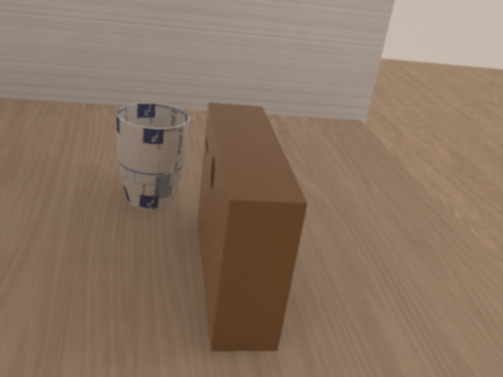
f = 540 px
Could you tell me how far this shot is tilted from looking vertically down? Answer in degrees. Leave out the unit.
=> 63
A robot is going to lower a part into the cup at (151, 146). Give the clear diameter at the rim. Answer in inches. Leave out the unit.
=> 3.2
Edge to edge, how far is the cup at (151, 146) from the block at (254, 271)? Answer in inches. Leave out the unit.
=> 1.3
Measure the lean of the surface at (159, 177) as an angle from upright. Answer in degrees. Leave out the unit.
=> 8
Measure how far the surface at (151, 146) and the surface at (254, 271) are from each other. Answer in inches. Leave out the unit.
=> 9.6
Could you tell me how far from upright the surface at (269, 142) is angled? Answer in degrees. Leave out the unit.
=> 90
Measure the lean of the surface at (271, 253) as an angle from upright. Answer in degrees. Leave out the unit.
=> 0
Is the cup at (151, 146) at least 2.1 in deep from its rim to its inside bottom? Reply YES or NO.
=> YES
